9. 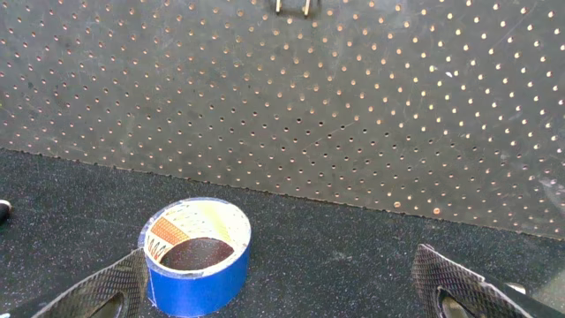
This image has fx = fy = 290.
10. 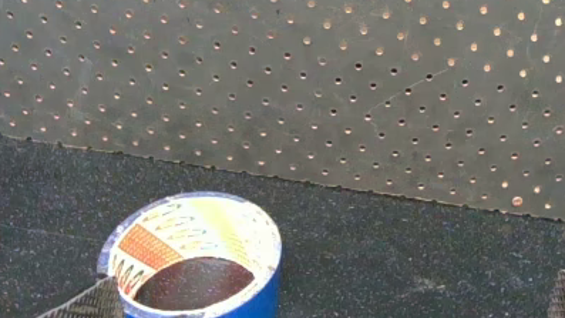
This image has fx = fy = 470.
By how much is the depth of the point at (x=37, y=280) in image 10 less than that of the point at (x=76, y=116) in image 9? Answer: 0.069m
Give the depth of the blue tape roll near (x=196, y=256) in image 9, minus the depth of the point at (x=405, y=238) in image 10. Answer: -0.053m
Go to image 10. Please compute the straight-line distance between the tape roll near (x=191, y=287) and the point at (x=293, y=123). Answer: about 0.138m
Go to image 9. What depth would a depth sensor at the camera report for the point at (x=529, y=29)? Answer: about 0.270m
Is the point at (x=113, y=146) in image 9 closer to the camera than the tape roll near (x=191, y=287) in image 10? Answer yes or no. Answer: no
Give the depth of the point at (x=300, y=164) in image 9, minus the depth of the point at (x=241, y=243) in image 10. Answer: 0.063m
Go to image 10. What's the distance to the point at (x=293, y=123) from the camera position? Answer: about 0.357m
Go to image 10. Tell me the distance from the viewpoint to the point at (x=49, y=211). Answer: about 0.342m
